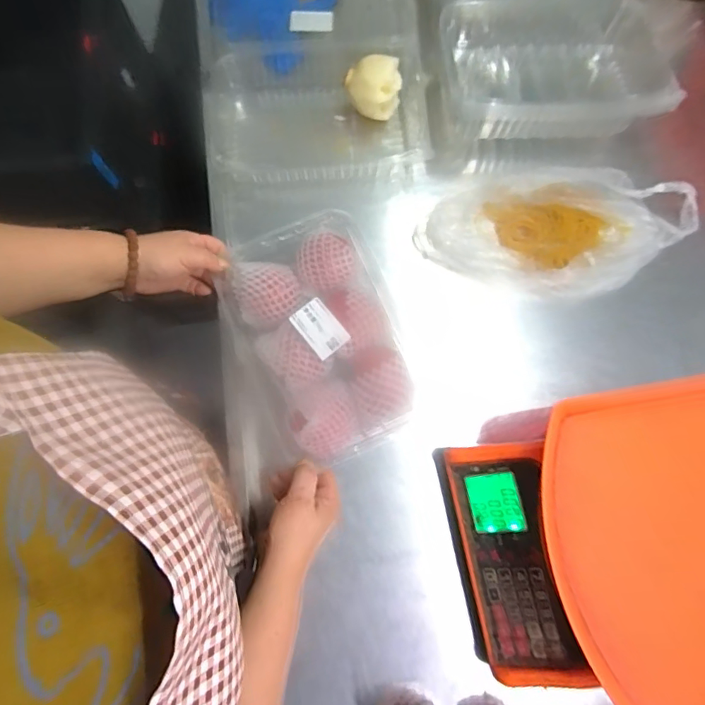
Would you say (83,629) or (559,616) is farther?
(559,616)

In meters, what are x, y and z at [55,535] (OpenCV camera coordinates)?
(-0.130, 0.079, 0.208)

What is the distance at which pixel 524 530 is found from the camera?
50.0cm

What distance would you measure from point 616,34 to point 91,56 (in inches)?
35.00

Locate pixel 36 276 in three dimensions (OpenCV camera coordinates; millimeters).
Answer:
(-291, -71, 430)

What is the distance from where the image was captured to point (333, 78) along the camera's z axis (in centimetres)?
64.2

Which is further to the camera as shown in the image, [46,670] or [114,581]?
[114,581]

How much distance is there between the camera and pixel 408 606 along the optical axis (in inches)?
21.80

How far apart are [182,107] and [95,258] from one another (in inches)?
27.90

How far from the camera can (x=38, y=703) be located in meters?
0.181

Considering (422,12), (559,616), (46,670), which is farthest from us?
(422,12)

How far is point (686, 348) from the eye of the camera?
0.591 metres

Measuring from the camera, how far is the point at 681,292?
60.6cm

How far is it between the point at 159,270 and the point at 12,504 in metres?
0.339

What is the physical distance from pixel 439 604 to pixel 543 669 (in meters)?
0.120

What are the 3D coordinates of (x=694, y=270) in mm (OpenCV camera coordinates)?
(425, -104, 612)

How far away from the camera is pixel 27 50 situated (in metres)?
0.847

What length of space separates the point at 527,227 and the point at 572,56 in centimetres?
27.6

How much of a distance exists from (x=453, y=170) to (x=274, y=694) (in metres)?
0.645

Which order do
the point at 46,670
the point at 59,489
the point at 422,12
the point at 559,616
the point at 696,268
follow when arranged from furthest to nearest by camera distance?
the point at 422,12 → the point at 696,268 → the point at 559,616 → the point at 59,489 → the point at 46,670

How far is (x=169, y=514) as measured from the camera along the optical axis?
22.9 centimetres

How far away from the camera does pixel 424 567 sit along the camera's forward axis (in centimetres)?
56.0

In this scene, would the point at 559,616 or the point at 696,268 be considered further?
the point at 696,268
